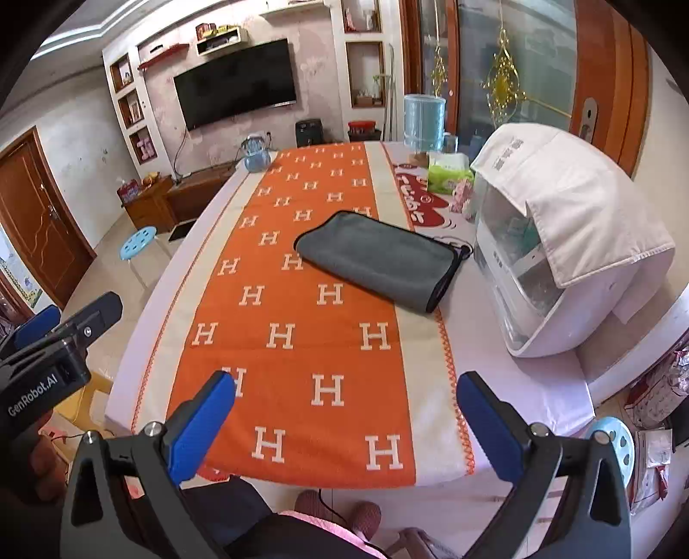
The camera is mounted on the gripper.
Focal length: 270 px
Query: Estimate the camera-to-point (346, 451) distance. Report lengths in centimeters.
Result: About 29.1 centimetres from the camera.
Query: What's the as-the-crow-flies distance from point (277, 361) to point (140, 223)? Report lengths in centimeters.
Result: Roughly 280.9 centimetres in a straight line.
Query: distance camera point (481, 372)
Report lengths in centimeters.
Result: 34.3 centimetres.
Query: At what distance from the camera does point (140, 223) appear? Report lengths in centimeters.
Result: Roughly 208.5 centimetres.
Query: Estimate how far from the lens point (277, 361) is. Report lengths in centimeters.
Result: 38.5 centimetres from the camera.
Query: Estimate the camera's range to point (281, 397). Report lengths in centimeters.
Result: It's 34.7 centimetres away.
